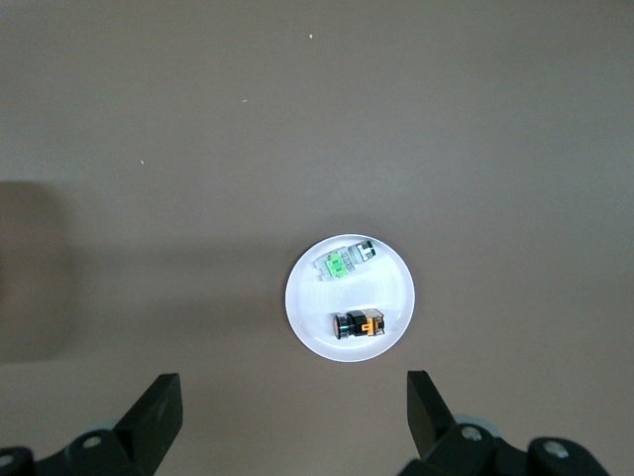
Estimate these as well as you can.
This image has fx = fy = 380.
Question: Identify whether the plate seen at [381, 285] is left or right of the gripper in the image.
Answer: right

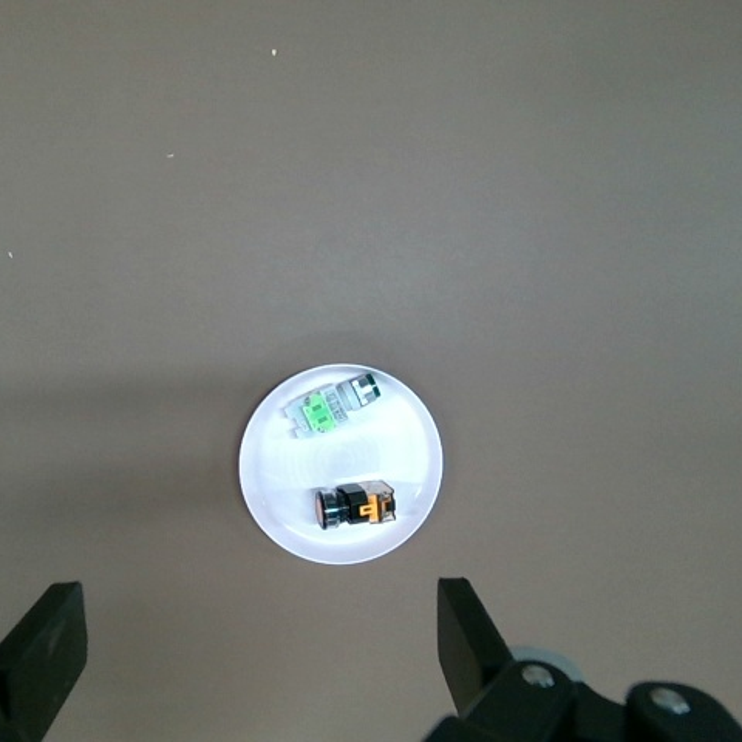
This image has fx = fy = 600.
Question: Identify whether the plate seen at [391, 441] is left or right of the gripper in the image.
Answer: right

